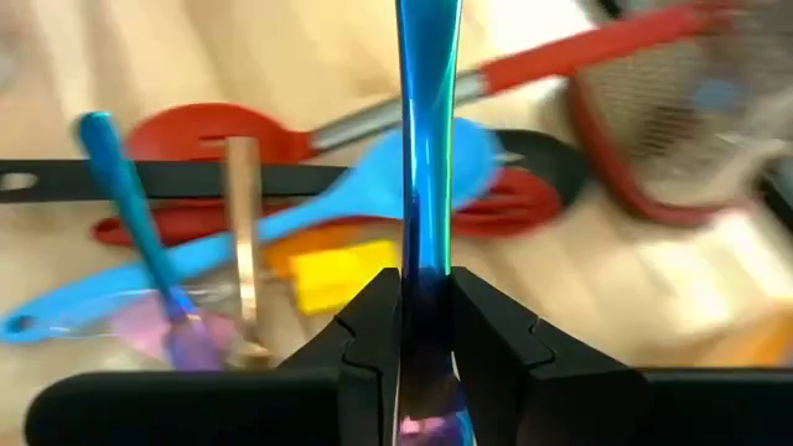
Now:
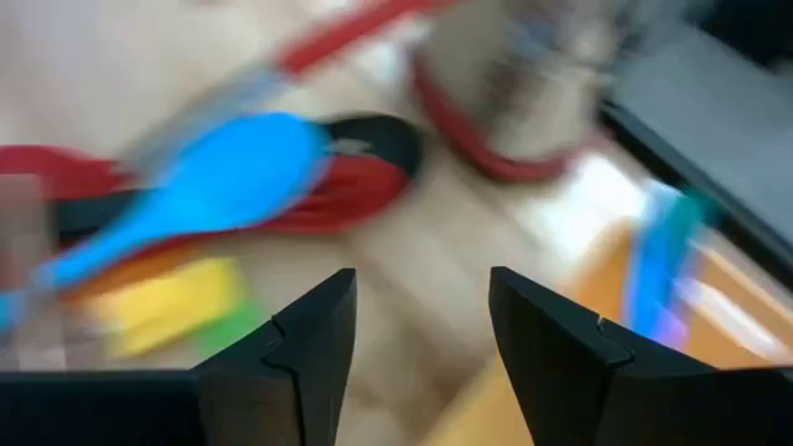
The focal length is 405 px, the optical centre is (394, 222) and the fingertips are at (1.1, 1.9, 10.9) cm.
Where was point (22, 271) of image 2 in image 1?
[243, 219]
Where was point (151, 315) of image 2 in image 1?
[332, 281]
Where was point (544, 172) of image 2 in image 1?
[688, 221]
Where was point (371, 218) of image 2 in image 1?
[517, 229]
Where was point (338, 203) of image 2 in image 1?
[497, 209]
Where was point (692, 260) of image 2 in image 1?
out of view
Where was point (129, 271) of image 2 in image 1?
[310, 239]
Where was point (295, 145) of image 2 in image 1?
[476, 152]
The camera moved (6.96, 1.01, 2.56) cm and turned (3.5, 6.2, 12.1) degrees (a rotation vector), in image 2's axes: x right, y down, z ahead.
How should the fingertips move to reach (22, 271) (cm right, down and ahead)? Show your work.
In image 1: (243, 219)
Lens distortion: small
With the camera's turn undone = (243, 219) rotated by (-3.5, -6.2, -12.1) degrees = (196, 282)
Parallax in x = 196 − 22 = 174 px
Pixels from centre = 196 − 394 = -198 px
Depth = (focal length × move right − pixels from centre × move ahead) ÷ parallax = (405 × 6.96 − (-198) × 2.56) ÷ 174 = (2818.8 − (-506.88)) ÷ 174 = 3325.68 ÷ 174 = 19.1 cm
Right of the camera ≈ -17.8 cm
Down from the camera ≈ 2.4 cm
From the fingertips = (right, down, depth) − fingertips = (-17.8, 2.4, 19.1) − (1.1, 1.9, 10.9) = (-18.9, 0.5, 8.2) cm
Between the fingers? no
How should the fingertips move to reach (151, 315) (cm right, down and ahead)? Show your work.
In image 1: (332, 281)
Lens distortion: small
With the camera's turn undone = (332, 281) rotated by (-3.5, -6.2, -12.1) degrees = (303, 325)
Parallax in x = 303 − 151 = 152 px
Pixels from centre = 303 − 394 = -91 px
Depth = (focal length × move right − pixels from centre × move ahead) ÷ parallax = (405 × 6.96 − (-91) × 2.56) ÷ 152 = (2818.8 − (-232.96)) ÷ 152 = 3051.76 ÷ 152 = 20.1 cm
Right of the camera ≈ -12.2 cm
Down from the camera ≈ 4.7 cm
From the fingertips = (right, down, depth) − fingertips = (-12.2, 4.7, 20.1) − (1.1, 1.9, 10.9) = (-13.3, 2.8, 9.2) cm
Between the fingers? no
